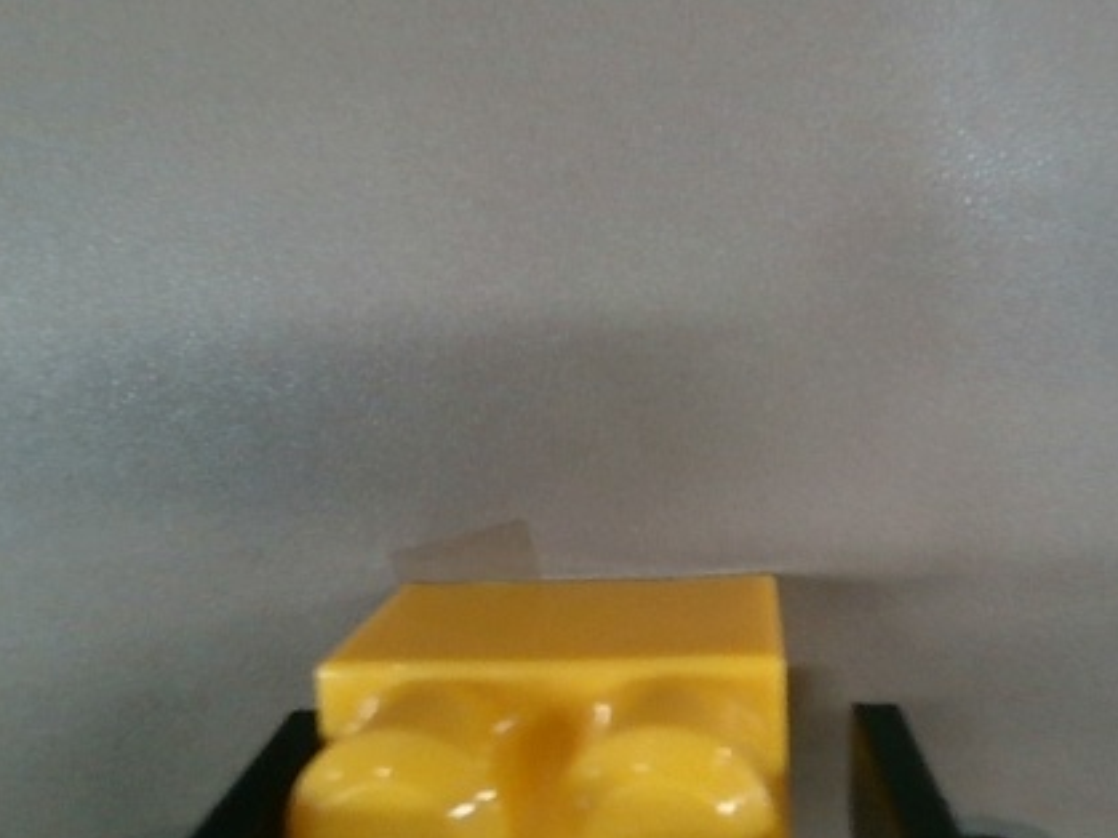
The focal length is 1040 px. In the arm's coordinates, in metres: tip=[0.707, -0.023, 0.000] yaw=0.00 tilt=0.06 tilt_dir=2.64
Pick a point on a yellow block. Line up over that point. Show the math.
Yellow block: pixel (577, 732)
Where the gripper would land: (599, 741)
Offset right in the image ~ 0.001 m
Offset up in the image ~ 0.013 m
Image right, in the arm's axes = (cos(yaw), sin(yaw)) = (cos(0.00), sin(0.00)) = (1.000, 0.000)
Image up, in the arm's axes = (-sin(yaw), cos(yaw)) = (0.000, 1.000)
Move = offset right * image right + offset up * image up = 0.001 * (1.000, 0.000) + 0.013 * (0.000, 1.000) = (0.001, 0.013) m
New position = tip + move = (0.707, -0.023) + (0.001, 0.013) = (0.708, -0.010) m
Length of the move = sqrt(0.001**2 + 0.013**2) = 0.013 m
Lined up before moving (within 0.02 m)? 0.013 < 0.02, so yes
